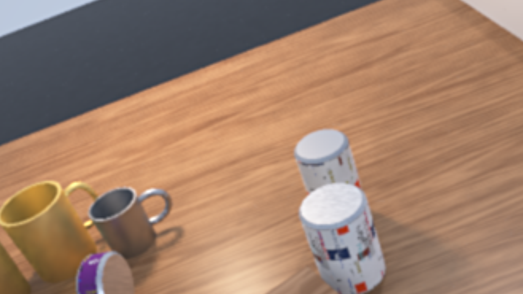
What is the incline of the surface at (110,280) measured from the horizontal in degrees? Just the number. 90
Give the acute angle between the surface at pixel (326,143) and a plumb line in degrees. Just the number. 90
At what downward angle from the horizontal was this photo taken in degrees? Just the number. 31
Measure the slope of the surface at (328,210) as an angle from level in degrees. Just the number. 0
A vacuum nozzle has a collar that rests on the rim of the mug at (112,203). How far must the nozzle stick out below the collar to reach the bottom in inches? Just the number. 3
